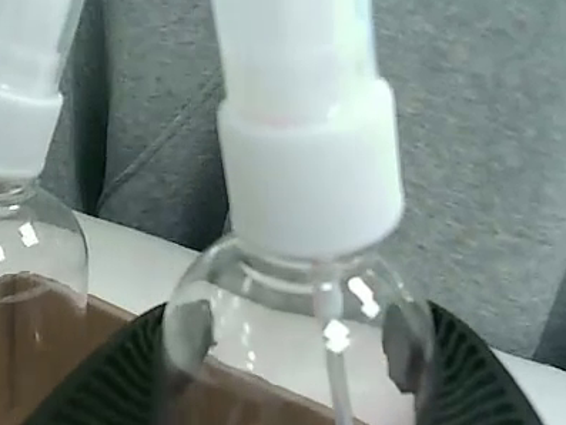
Give me the depth of the surface at (x=426, y=4). [cm]
Answer: By my estimate, the surface at (x=426, y=4) is 28.3cm from the camera.
please estimate depth for the surface at (x=542, y=170)
[cm]
Answer: The surface at (x=542, y=170) appears at a camera distance of 29.5cm.
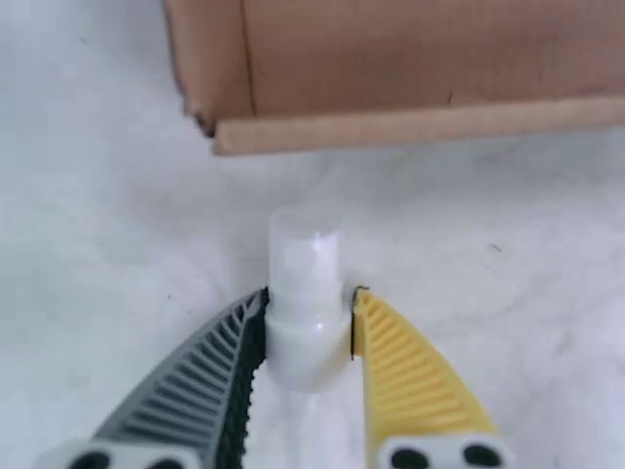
Give me the depth of the cardboard box at (x=391, y=68). [cm]
Answer: By my estimate, the cardboard box at (x=391, y=68) is 12.0cm from the camera.
please estimate depth for the surface at (x=556, y=334)
[cm]
Answer: The surface at (x=556, y=334) appears at a camera distance of 14.0cm.
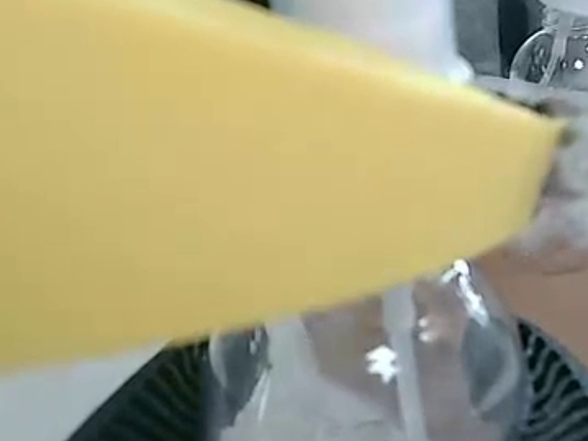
Give me the depth of the bottle at (x=359, y=433). [cm]
Answer: By my estimate, the bottle at (x=359, y=433) is 10.1cm from the camera.
please estimate depth for the surface at (x=578, y=258)
[cm]
Answer: The surface at (x=578, y=258) appears at a camera distance of 32.6cm.
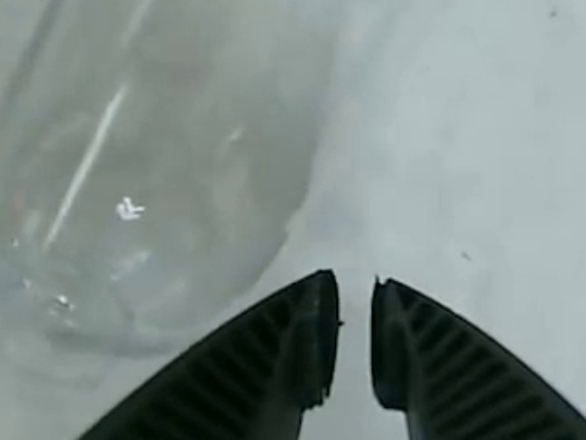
Give me the depth of the surface at (x=431, y=355). [cm]
Answer: By my estimate, the surface at (x=431, y=355) is 11.3cm from the camera.
please estimate depth for the surface at (x=320, y=165)
[cm]
Answer: The surface at (x=320, y=165) appears at a camera distance of 13.8cm.
